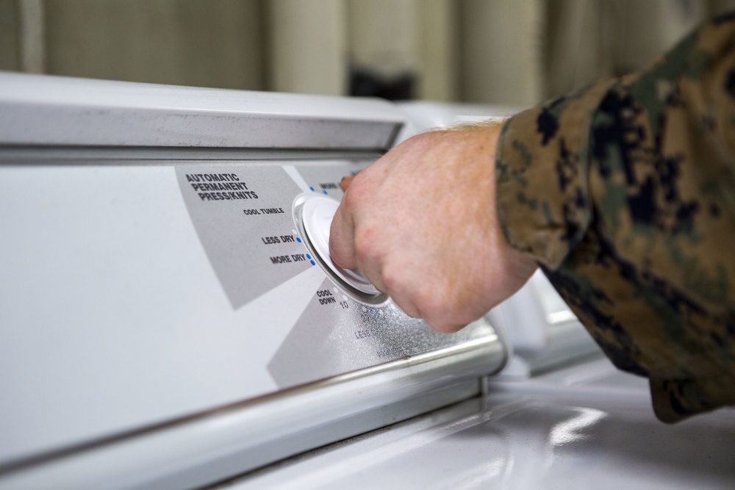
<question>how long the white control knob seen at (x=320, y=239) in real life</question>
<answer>I'd say 2.6 inches.</answer>
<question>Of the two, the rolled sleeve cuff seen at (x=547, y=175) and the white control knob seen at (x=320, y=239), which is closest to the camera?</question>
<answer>I'd say the rolled sleeve cuff.</answer>
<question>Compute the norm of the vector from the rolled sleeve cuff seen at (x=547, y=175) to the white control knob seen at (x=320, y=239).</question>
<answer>Looks like 6.5 inches.</answer>
